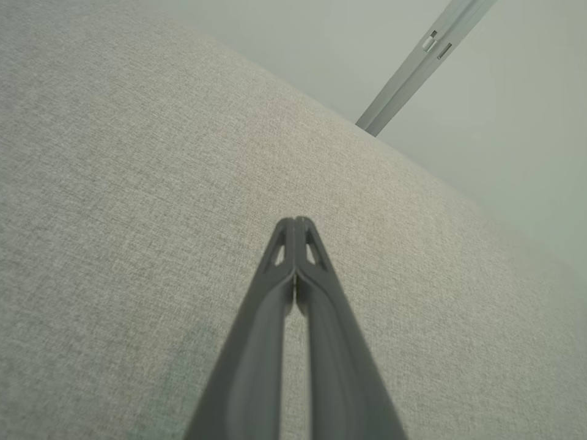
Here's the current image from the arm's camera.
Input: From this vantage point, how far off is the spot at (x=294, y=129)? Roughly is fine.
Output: 30 centimetres
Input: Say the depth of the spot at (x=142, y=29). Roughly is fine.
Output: 28 centimetres
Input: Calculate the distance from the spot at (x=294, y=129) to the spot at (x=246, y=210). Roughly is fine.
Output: 13 centimetres
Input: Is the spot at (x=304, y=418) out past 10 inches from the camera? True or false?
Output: False
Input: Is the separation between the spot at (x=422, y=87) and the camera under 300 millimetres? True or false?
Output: False
